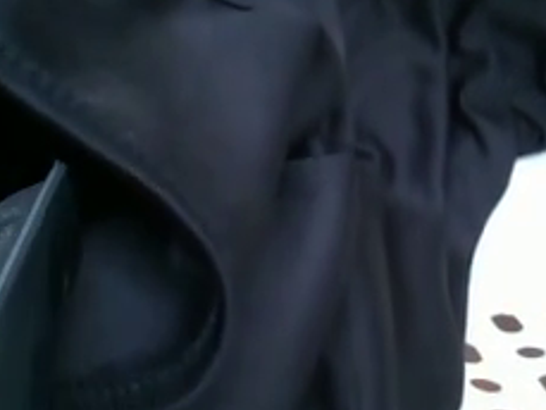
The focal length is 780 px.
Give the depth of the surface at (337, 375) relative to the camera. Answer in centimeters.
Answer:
Roughly 18.1 cm.
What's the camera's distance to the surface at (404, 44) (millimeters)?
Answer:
The camera is 434 mm from the surface at (404, 44).
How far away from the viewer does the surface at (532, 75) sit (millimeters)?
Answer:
Approximately 437 mm.
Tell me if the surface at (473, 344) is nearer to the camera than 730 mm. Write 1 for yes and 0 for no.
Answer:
1
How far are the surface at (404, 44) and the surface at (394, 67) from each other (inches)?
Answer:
Around 0.6 in, point to point.
